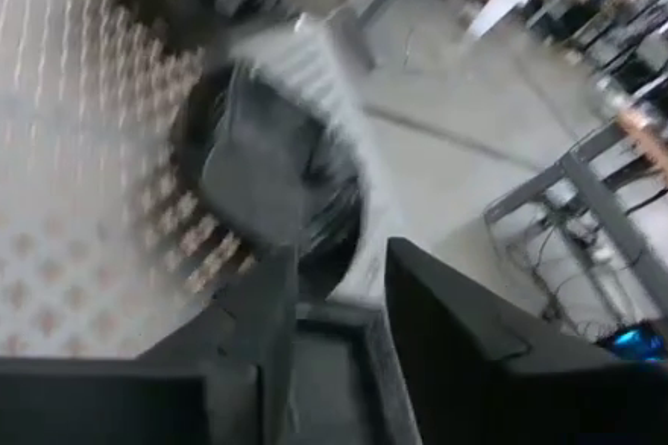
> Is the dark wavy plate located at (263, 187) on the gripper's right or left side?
It's left for the dark wavy plate located at (263, 187).
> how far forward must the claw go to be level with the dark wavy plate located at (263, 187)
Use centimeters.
8.0 centimeters forward.
